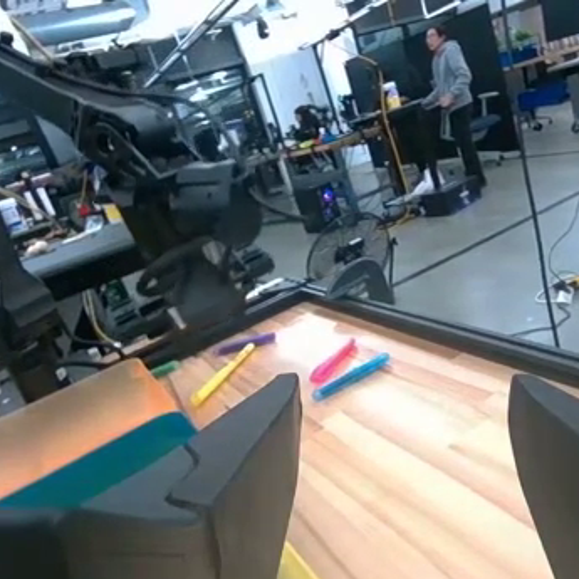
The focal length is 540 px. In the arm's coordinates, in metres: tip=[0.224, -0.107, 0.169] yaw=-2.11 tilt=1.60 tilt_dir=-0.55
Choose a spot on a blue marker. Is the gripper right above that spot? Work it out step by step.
Blue marker: pixel (380, 361)
Going straight down, the gripper lands: below the image
Error right in the image ≈ -0.037 m
Error up in the image ≈ 0.405 m
Image right, in the arm's axes = (cos(yaw), sin(yaw)) = (cos(-2.11), sin(-2.11)) = (-0.513, -0.858)
Image up, in the arm's axes = (-sin(yaw), cos(yaw)) = (0.858, -0.513)
Move = error right × image right + error up × image up = -0.037 × (-0.513, -0.858) + 0.405 × (0.858, -0.513) = (0.366, -0.176) m
New position = tip + move = (0.224, -0.107) + (0.366, -0.176) = (0.590, -0.283) m
Length of the move = √(0.366² + (-0.176)²) = 0.406 m
Lined up (within 0.02 m)? 0.406 ≥ 0.02, so no
